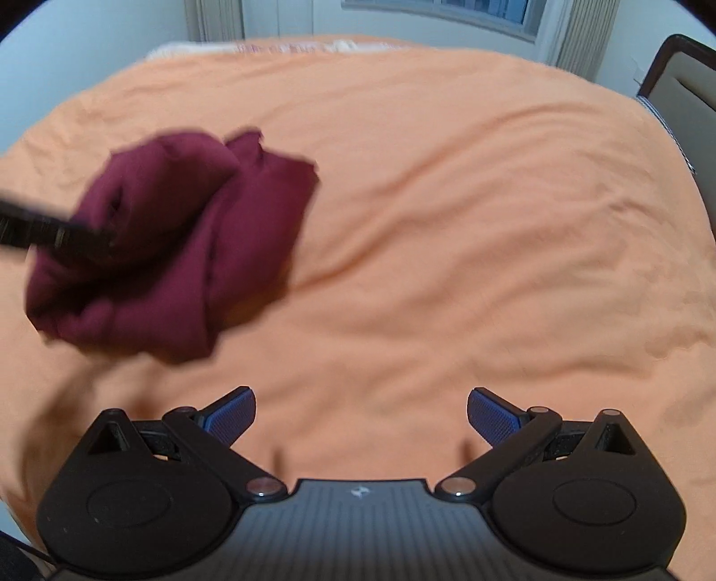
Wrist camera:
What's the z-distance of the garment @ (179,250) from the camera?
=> 21.6 cm
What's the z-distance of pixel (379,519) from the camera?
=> 4.9 cm
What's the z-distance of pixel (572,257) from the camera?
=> 22.6 cm
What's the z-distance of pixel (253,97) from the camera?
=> 41.4 cm
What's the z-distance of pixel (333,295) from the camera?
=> 23.8 cm
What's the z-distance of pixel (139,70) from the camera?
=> 46.7 cm
